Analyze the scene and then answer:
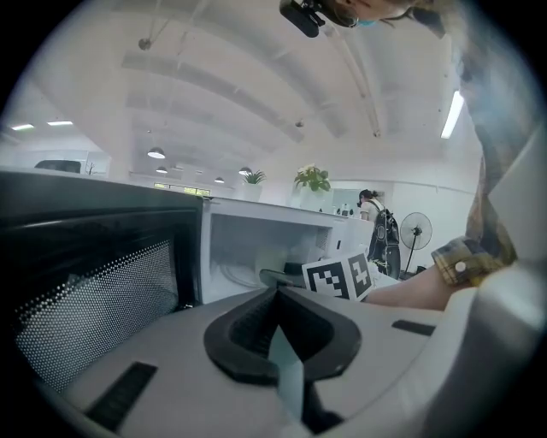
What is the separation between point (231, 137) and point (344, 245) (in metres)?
4.97

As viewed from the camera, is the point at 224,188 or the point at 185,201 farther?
the point at 224,188

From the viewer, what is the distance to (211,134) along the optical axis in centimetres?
368.2

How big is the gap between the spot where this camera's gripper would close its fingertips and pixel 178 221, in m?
0.15

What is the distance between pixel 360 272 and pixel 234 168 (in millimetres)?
6044

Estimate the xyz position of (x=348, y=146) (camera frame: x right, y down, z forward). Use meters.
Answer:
(2.119, -2.176, 3.216)

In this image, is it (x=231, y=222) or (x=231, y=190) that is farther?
(x=231, y=190)

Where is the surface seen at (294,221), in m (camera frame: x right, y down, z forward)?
(0.039, 0.003, 0.276)

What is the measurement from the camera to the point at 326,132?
3.30 metres

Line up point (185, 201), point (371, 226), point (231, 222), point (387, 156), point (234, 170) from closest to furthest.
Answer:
point (185, 201), point (371, 226), point (231, 222), point (387, 156), point (234, 170)

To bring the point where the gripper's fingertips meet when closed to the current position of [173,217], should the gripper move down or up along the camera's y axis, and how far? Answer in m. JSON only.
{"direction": "up", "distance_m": 0.057}

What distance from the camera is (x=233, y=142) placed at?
4.20 m

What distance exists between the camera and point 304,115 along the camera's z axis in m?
2.86

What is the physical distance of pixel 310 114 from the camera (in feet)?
9.17

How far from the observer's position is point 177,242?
0.16 m

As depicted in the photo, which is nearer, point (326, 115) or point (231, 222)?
point (231, 222)

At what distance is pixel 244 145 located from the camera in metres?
4.37

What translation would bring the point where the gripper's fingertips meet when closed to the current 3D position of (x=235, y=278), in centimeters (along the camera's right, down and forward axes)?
(-11.8, 10.3, 21.2)

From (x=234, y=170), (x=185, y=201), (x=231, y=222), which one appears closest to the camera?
(x=185, y=201)

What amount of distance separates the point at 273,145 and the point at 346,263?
5169 mm

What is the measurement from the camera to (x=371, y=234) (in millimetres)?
311

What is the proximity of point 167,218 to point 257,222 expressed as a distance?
1.368ft

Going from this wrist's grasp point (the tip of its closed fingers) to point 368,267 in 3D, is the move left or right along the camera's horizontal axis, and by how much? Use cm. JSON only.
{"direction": "right", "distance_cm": 13.1}

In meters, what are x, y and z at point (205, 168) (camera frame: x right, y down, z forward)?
(-3.143, -2.331, 5.097)

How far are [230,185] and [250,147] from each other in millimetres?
1891

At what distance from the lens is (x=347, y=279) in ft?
0.46

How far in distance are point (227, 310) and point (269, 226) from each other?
1.598 ft
